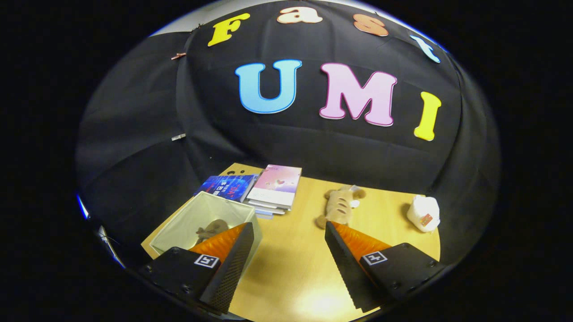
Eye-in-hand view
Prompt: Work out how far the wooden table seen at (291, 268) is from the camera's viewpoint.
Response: Roughly 0.327 m.

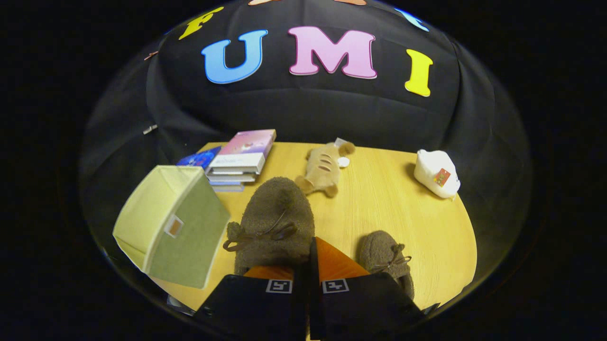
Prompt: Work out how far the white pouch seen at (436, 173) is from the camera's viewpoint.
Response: Roughly 0.333 m.

